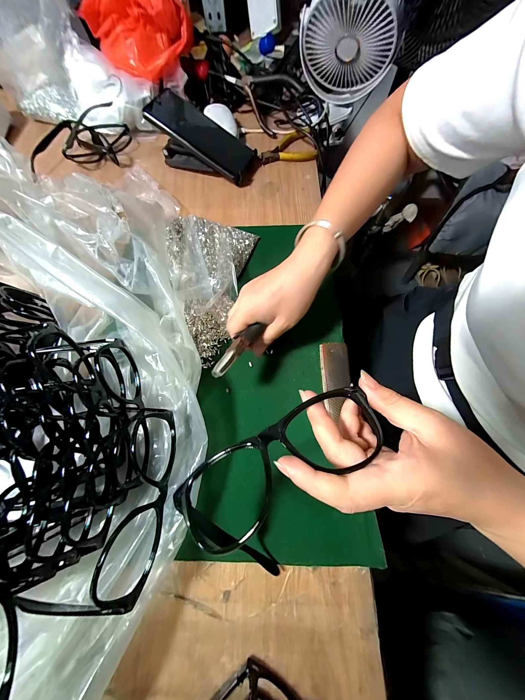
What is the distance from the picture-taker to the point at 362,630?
20.8cm

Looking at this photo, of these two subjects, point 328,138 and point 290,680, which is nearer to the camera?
point 290,680

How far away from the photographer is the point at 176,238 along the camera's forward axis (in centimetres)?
31.6

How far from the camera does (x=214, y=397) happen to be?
280mm

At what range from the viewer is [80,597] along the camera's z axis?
18.9cm

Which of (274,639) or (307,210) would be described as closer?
(274,639)

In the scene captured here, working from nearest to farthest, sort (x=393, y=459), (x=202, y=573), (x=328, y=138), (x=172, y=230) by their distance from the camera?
(x=393, y=459)
(x=202, y=573)
(x=172, y=230)
(x=328, y=138)

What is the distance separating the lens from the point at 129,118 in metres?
0.427

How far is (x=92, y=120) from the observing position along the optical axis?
0.442 meters

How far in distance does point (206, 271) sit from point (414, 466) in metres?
0.294

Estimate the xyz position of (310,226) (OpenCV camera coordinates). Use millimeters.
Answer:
(47, -122, 235)

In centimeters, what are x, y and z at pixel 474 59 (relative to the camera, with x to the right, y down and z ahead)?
(16.2, -22.2, 18.2)

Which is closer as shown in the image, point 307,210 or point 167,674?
point 167,674

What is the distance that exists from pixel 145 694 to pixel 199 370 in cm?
27.5

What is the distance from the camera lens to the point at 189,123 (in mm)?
379

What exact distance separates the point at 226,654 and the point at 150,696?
0.069 m

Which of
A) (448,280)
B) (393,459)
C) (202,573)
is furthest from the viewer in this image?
(448,280)

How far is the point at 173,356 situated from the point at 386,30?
1.860ft

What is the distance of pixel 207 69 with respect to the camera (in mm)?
442

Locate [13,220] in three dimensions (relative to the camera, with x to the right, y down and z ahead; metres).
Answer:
(-0.257, -0.134, 0.245)

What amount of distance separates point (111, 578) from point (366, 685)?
230 millimetres

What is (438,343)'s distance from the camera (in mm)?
297

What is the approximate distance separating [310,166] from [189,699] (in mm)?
663
